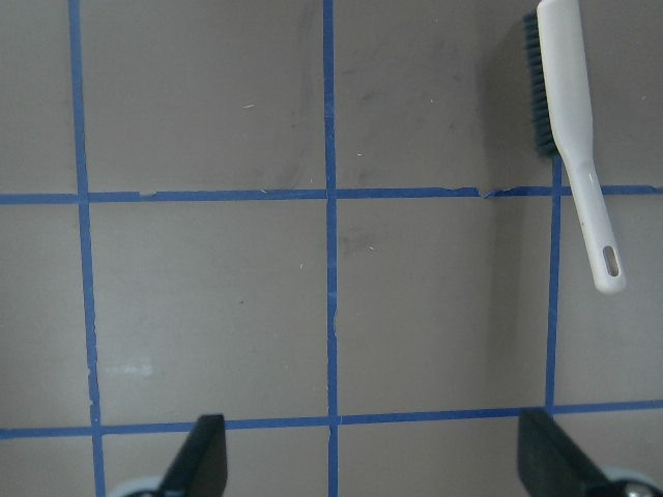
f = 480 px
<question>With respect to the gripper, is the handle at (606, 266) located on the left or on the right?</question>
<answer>Right.</answer>
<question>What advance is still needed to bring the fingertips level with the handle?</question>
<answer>27.2 cm.</answer>
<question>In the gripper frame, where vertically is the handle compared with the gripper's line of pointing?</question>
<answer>1.5 cm up.</answer>
